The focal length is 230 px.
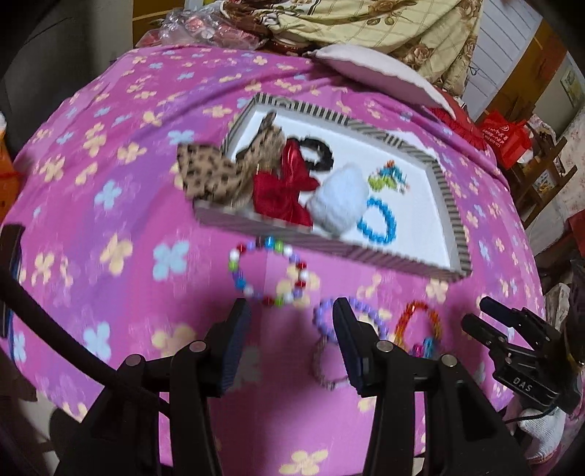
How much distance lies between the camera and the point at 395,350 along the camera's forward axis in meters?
0.071

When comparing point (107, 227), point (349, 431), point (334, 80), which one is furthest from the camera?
point (334, 80)

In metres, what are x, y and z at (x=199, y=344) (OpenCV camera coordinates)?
(-0.036, 0.037, 0.074)

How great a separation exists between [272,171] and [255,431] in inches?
9.67

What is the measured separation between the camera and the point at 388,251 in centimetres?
19.9

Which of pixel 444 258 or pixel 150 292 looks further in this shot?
pixel 444 258

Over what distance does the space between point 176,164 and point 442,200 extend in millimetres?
387

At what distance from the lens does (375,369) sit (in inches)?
2.70

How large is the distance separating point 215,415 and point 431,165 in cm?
47.2

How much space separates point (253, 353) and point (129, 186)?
8.97 inches

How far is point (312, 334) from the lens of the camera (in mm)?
187

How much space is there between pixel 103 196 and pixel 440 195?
0.485 metres

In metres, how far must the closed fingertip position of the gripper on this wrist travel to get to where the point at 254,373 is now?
0.082

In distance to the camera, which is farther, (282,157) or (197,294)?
(282,157)

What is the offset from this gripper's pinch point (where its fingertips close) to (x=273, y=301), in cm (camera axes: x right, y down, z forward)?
(-1.7, 1.3, 5.9)

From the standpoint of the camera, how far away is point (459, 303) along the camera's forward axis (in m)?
0.243

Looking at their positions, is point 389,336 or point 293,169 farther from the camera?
point 293,169

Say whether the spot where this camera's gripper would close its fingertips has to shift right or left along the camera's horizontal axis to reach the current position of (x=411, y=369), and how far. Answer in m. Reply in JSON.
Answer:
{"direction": "right", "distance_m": 0.041}

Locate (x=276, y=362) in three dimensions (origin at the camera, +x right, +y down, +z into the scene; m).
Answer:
(-0.013, 0.097, 0.169)

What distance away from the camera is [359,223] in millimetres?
246

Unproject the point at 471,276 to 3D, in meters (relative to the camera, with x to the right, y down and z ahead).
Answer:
(0.283, 0.049, 0.272)

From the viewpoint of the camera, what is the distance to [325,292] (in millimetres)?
208

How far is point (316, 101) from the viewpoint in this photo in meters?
0.375

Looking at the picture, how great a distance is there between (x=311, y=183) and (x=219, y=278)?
14.5cm

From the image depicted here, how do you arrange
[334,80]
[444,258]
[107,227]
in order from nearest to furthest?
[107,227] < [444,258] < [334,80]

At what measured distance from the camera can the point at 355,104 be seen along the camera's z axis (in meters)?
0.422

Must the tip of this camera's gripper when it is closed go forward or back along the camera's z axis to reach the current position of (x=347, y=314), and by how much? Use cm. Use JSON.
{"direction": "back", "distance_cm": 3.0}
